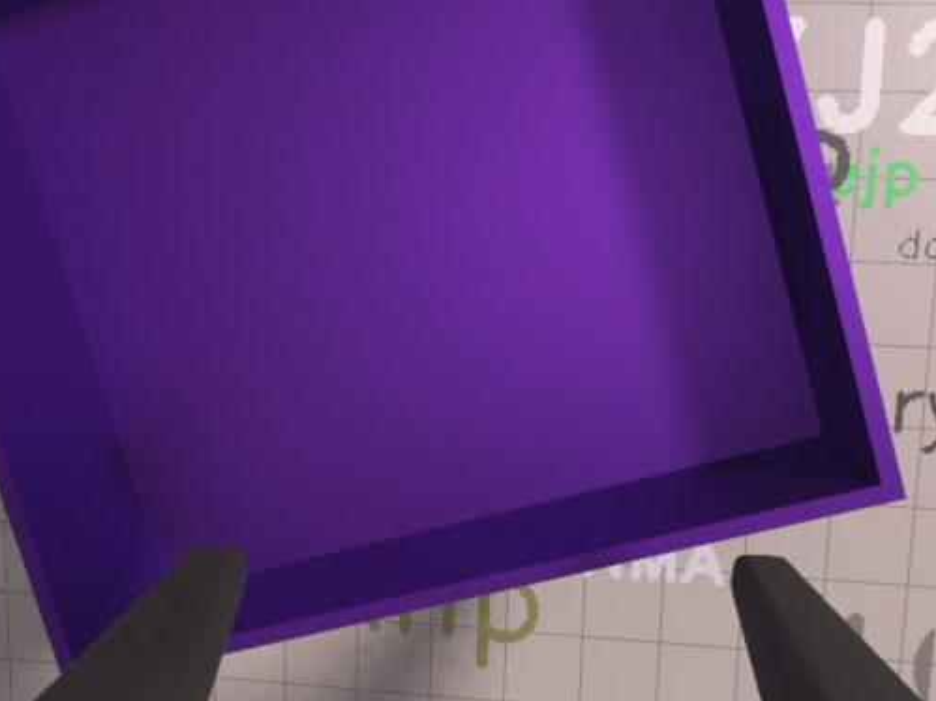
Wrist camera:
Left or right of the claw is the tray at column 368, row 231?

left

Approach-axis distance from fingertips to the tray, please. I need it in centimeters. Just the number.

7.7

In the wrist image, what vertical offset does the tray have from the end effector's pointing axis? I need it in centimeters. Just the number. Use signs: + is down.

-1.8

